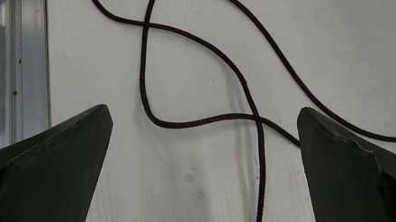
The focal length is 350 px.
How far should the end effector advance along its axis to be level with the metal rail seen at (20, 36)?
approx. 13.0 cm

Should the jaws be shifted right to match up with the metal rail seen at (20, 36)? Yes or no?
no

